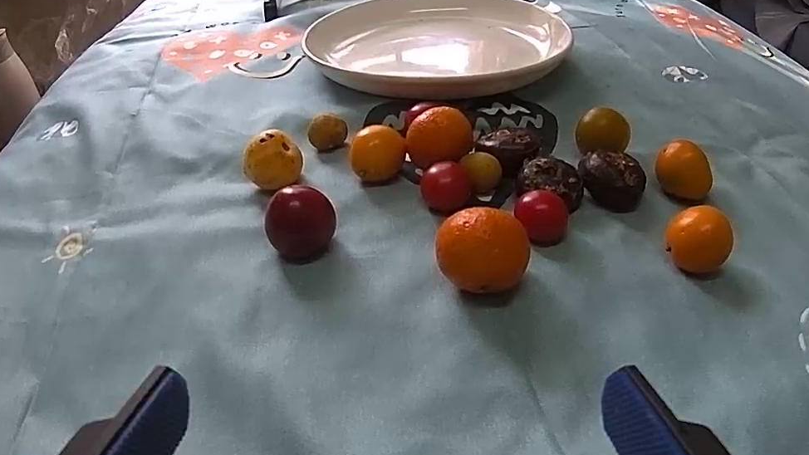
Question: Judging by the image, how wide do you think the large round orange seen at (482,249) is?
A) 9.0 centimeters B) 18.0 centimeters C) 4.5 centimeters D) 36.0 centimeters
Answer: C) 4.5 centimeters

Question: what's the real distance the white plate seen at (450,43) to the large round orange seen at (482,249)
A) 32.6 centimeters B) 16.3 centimeters
Answer: A) 32.6 centimeters

Question: closer one? the white plate seen at (450,43) / the large round orange seen at (482,249)
A) the large round orange B) the white plate
Answer: A) the large round orange

